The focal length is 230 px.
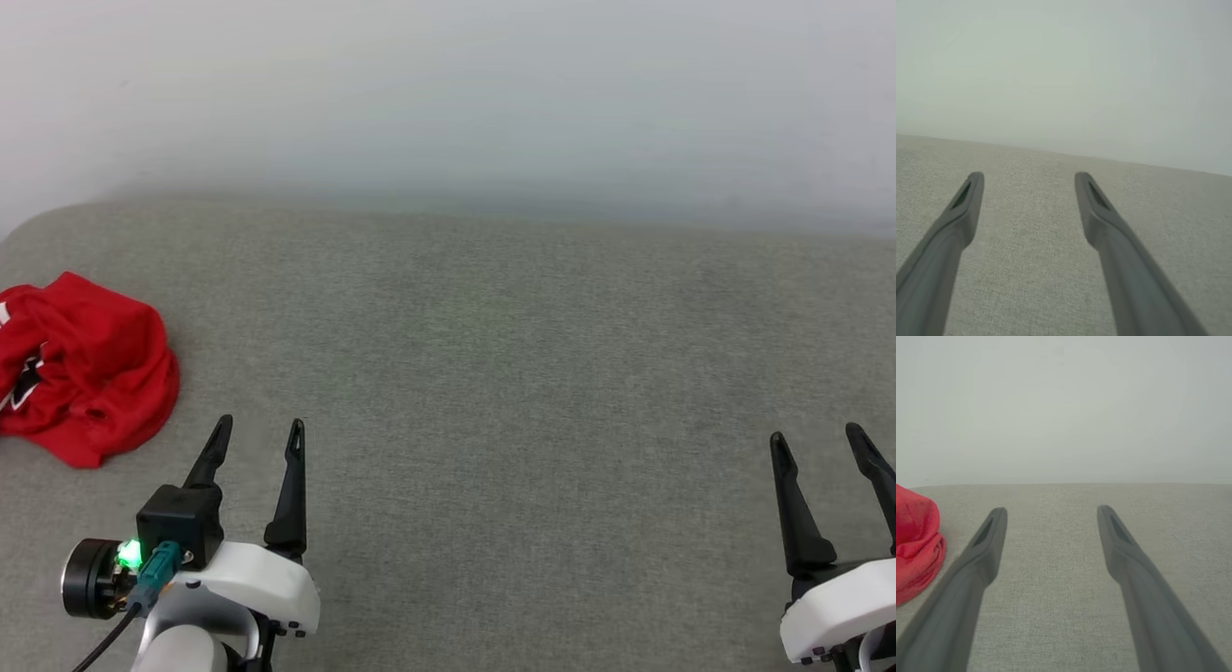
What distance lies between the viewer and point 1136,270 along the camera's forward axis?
6.7cm

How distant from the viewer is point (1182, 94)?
0.557 metres

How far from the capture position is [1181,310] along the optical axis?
58 millimetres

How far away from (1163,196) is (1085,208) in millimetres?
313

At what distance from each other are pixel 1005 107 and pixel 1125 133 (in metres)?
0.324

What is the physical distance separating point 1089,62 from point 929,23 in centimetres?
41.1

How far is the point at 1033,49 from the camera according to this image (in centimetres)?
52.9

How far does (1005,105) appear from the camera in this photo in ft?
1.975

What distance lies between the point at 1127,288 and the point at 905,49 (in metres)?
0.748

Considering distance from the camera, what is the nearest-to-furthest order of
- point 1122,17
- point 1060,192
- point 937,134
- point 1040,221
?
point 1040,221 → point 1060,192 → point 1122,17 → point 937,134

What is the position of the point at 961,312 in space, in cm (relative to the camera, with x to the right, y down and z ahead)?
(-8.8, 12.7, 18.5)

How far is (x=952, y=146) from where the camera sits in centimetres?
44.7

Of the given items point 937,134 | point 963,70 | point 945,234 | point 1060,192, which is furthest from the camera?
point 937,134

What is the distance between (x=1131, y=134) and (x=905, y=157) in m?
0.525

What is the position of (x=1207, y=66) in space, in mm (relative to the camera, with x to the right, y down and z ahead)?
(303, -217, 525)

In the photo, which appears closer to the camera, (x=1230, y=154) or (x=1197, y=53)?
(x=1197, y=53)

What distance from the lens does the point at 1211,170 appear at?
2.114 feet

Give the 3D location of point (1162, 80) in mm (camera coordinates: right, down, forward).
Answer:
(218, -197, 545)

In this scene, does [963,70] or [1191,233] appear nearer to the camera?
[1191,233]

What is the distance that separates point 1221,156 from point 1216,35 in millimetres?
284

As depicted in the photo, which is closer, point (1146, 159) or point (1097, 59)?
point (1097, 59)

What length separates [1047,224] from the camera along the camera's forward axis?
0.928 ft

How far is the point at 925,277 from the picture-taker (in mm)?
57
